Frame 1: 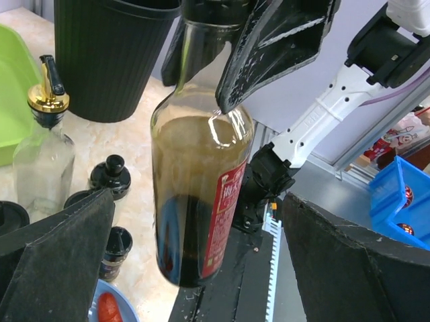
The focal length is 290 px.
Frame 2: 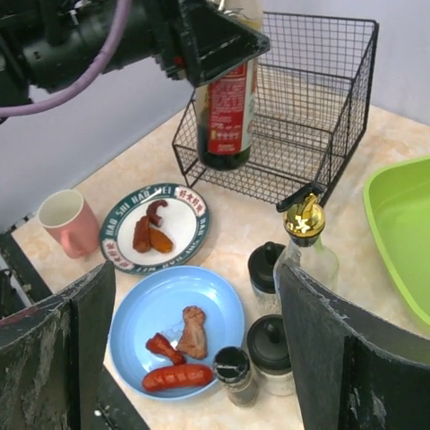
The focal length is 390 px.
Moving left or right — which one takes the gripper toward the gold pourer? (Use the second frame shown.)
right
